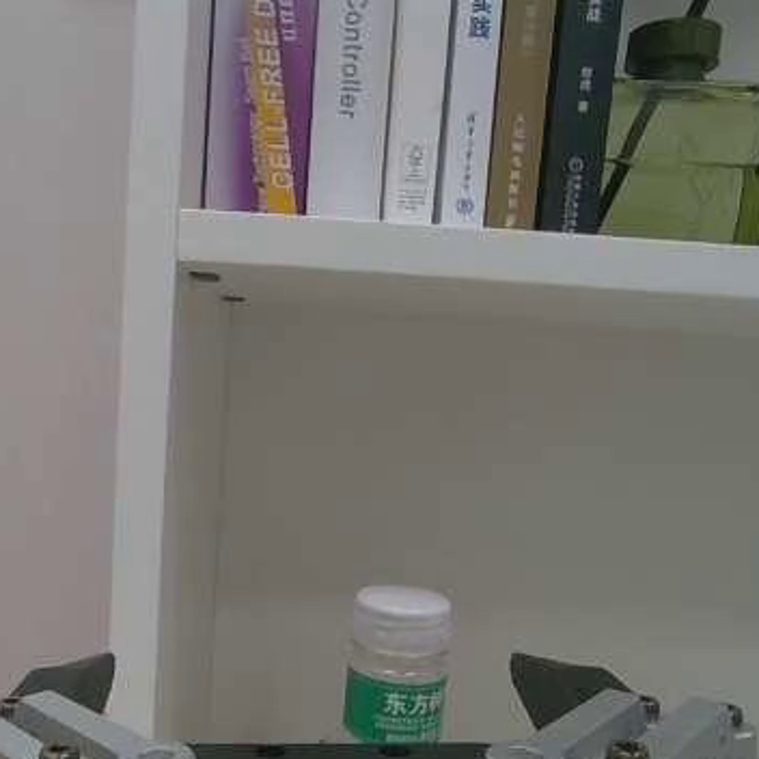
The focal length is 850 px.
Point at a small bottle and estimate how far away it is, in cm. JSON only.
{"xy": [399, 647], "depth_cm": 32.9}
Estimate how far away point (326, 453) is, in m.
0.542
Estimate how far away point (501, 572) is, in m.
0.550
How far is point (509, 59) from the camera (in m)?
0.331
